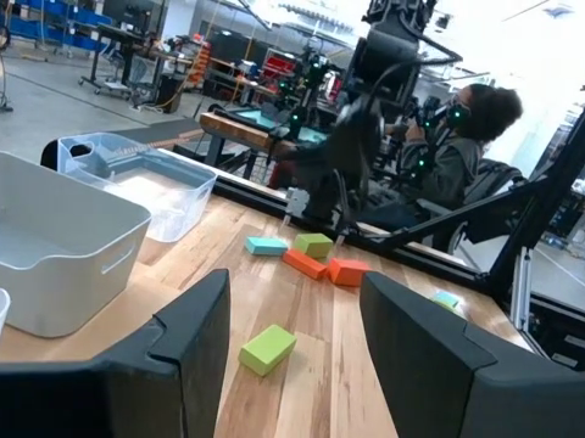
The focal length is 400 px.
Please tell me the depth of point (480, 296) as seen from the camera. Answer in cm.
74.2 centimetres

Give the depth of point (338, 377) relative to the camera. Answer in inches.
14.8 inches

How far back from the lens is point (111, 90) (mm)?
4435 millimetres

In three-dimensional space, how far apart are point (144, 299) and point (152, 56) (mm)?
4473 millimetres

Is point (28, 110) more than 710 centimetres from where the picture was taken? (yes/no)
no

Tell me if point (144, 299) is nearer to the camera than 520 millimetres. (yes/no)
yes

